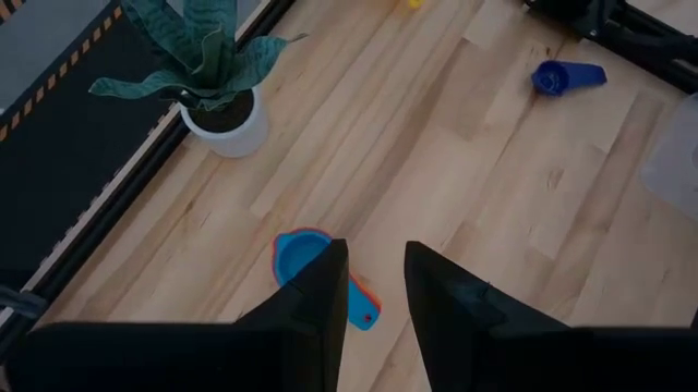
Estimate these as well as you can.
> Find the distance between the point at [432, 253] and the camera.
0.097 meters.
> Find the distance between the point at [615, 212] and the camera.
0.504 meters.
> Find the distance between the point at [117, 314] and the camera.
0.434 meters.
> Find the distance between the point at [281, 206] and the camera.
0.475 meters.
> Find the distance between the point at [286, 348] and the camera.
0.035 meters.
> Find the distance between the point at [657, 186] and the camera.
0.516 meters.
